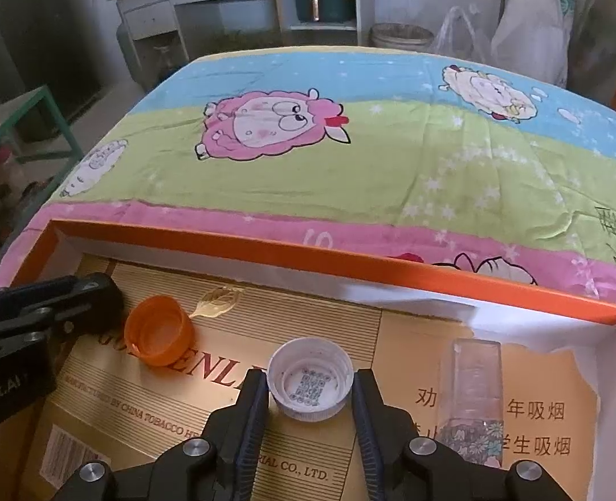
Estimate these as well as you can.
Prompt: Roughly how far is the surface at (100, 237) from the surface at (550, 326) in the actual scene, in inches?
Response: Around 8.6 in, point to point.

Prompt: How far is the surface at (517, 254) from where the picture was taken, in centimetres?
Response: I'd estimate 15.8 cm.

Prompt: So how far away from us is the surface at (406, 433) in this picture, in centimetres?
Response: Roughly 8.0 cm.

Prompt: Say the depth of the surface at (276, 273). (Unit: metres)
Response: The surface at (276, 273) sits about 0.144 m away.

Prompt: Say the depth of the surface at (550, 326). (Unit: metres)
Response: I'd estimate 0.115 m.

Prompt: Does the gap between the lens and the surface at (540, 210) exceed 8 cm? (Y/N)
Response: Y

